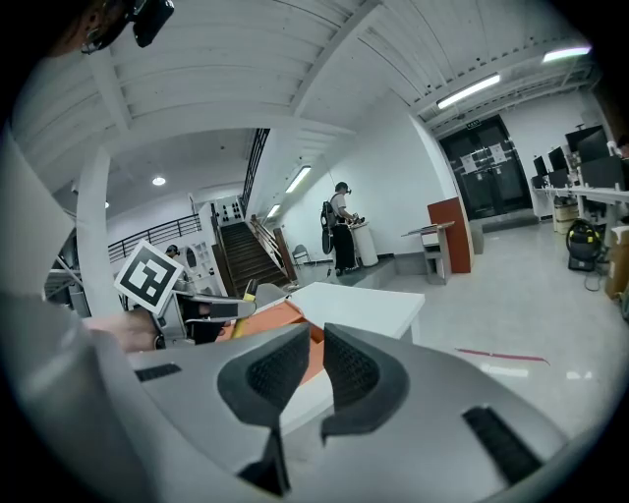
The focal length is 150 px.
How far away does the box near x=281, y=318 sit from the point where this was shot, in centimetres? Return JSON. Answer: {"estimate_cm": 35.2}
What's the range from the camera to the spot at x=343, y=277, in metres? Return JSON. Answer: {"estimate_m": 2.469}
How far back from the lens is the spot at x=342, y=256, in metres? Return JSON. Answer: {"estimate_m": 2.631}
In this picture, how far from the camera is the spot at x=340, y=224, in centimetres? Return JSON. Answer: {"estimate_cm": 255.9}
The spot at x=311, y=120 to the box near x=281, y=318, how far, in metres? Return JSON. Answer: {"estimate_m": 2.593}
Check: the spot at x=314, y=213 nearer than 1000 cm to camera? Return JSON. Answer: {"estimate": true}
